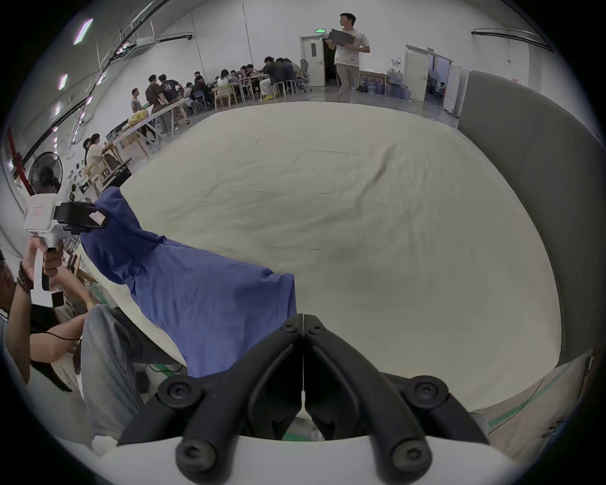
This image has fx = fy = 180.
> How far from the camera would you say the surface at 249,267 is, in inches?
10.2 inches
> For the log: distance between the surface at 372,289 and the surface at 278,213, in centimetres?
22.5 centimetres
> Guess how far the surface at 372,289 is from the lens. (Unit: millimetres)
248 millimetres
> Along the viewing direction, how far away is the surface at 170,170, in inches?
22.6 inches
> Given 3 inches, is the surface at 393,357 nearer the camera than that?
no
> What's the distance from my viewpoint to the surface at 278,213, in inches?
14.0 inches
